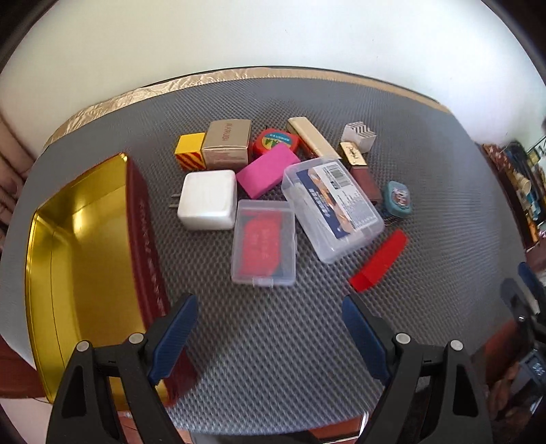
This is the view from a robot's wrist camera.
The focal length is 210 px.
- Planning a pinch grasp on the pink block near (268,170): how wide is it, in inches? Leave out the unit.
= 1.3
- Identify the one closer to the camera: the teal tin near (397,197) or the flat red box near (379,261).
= flat red box
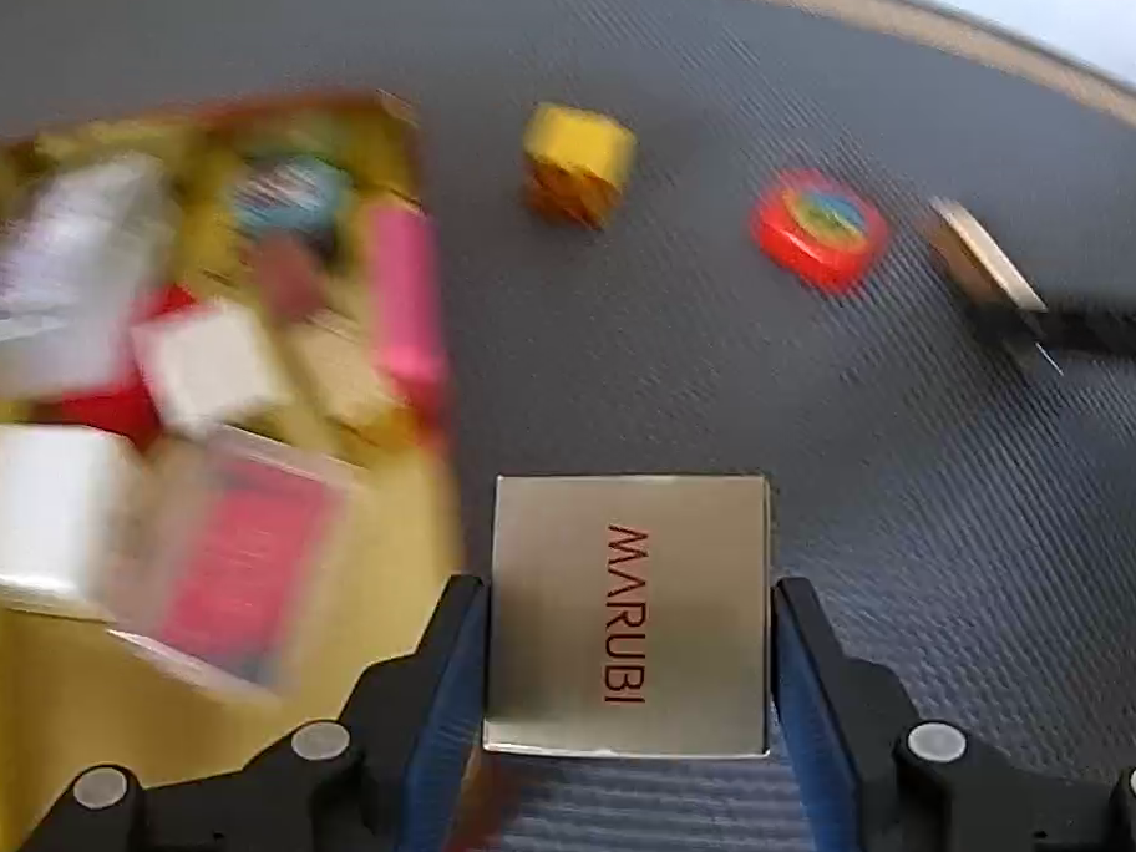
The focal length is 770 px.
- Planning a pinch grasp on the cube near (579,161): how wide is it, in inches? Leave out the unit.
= 1.5
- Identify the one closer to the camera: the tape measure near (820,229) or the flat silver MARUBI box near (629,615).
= flat silver MARUBI box
